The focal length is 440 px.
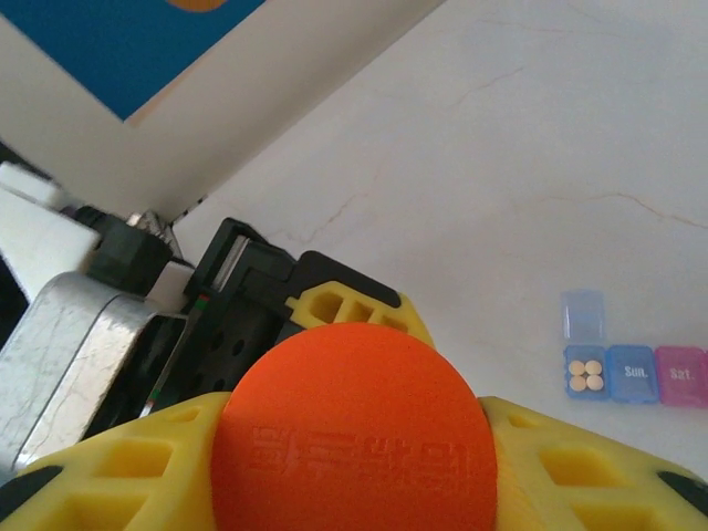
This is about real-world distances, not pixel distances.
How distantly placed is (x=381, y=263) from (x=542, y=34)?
0.344 meters

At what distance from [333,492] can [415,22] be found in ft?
2.351

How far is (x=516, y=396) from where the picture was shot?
34.4 centimetres

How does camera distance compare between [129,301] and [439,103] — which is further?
[439,103]

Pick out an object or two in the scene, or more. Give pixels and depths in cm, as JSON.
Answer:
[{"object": "cap", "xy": [354, 426], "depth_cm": 7.5}, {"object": "pink box", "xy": [680, 374], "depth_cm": 28.6}, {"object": "purple box", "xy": [635, 374], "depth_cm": 29.7}, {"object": "desk", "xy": [531, 166], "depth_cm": 43.8}, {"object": "blue box", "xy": [587, 374], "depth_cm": 31.6}]

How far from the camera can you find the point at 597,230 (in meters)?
0.379

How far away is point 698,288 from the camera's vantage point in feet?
1.069

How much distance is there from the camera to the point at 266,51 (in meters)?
0.628

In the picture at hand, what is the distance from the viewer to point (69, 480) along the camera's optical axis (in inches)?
2.44

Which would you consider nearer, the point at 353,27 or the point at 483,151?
the point at 483,151

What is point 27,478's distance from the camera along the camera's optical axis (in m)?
0.062

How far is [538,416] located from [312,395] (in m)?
0.043

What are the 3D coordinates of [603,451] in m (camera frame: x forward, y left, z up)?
(0.070, -0.041, -0.030)

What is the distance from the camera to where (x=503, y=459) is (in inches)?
2.87

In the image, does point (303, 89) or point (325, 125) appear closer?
point (325, 125)

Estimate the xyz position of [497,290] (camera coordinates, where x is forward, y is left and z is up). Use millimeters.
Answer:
(392, -131, -22)

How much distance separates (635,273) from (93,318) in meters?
0.384

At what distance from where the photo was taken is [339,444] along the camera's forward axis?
7.4 centimetres
